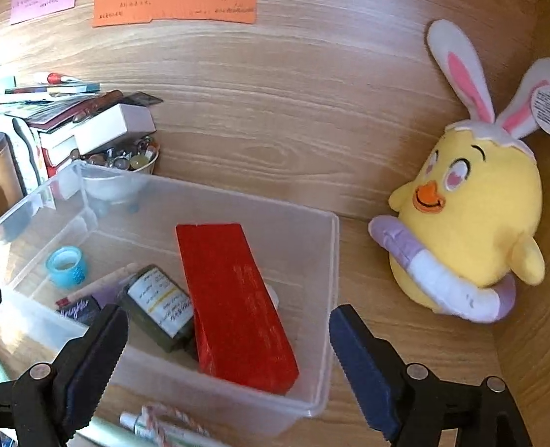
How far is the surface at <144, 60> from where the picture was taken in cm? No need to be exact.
~30 cm

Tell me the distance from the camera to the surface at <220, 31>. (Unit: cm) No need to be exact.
~28 cm

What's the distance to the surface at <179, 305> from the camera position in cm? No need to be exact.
~18 cm

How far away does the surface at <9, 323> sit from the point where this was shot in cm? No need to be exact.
~18 cm

